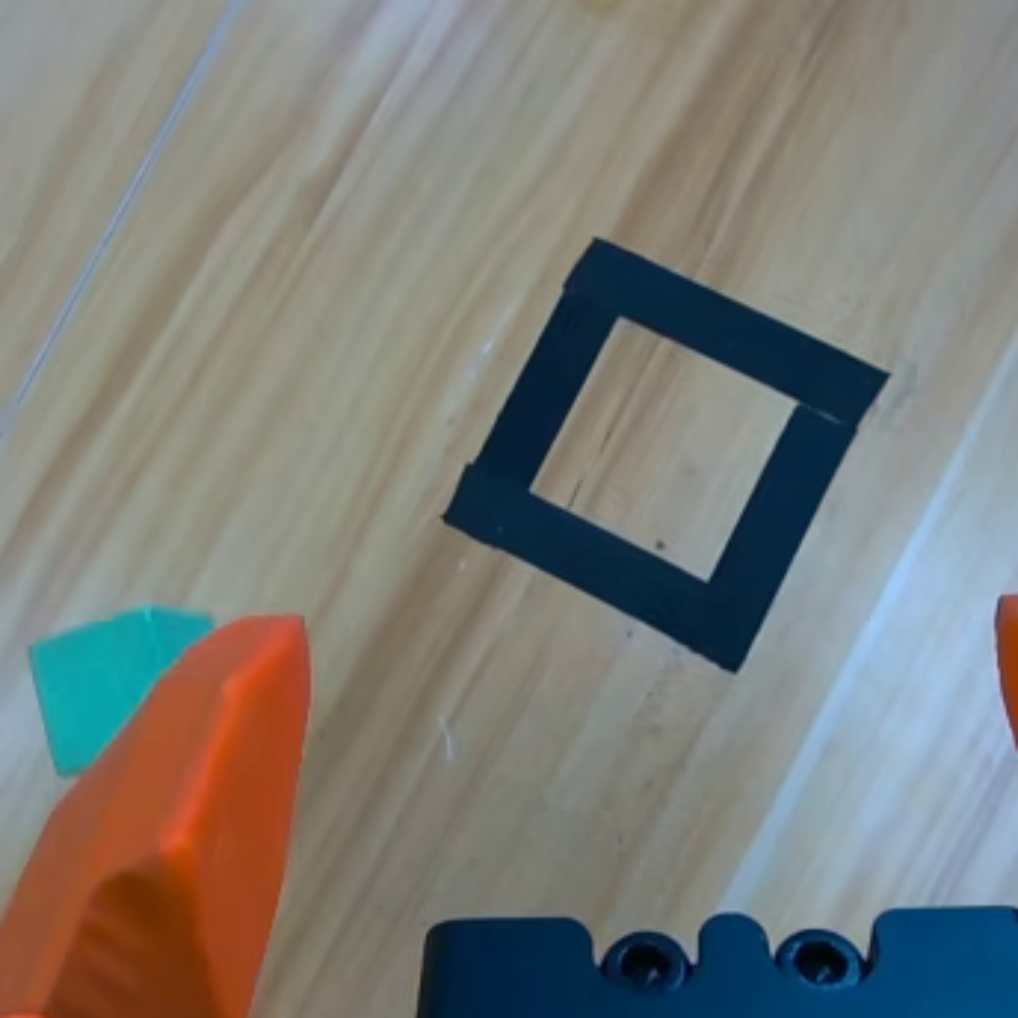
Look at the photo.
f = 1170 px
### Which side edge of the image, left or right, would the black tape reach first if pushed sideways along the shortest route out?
Right

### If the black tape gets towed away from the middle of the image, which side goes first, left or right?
Right

